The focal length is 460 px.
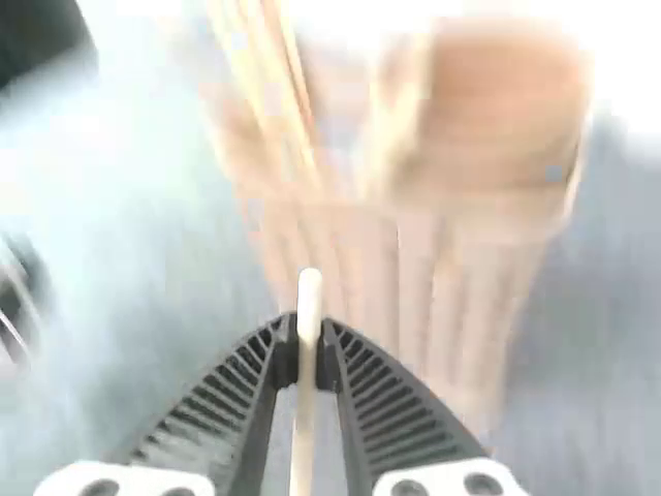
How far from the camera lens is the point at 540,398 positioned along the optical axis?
28.0 centimetres

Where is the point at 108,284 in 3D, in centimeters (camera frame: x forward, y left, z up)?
(37.2, 18.5, -2.8)

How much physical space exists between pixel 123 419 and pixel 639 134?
1.507 ft

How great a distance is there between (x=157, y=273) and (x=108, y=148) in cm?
19.9

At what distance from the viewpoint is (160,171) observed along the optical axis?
458 millimetres

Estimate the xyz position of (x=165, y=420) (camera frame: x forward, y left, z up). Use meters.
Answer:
(0.088, 0.033, -0.032)

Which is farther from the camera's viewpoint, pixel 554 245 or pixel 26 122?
pixel 26 122

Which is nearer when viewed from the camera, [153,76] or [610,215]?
[610,215]

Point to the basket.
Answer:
[413, 280]

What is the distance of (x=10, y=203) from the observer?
454mm

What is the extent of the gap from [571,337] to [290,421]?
18.7 centimetres

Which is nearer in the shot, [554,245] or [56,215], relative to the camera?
[554,245]

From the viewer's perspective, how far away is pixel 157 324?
1.124 feet

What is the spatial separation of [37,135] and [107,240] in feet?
0.729

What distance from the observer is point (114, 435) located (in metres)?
0.291

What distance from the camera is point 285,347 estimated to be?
117 mm

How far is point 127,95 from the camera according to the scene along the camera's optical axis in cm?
56.1

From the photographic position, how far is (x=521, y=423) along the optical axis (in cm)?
27.2
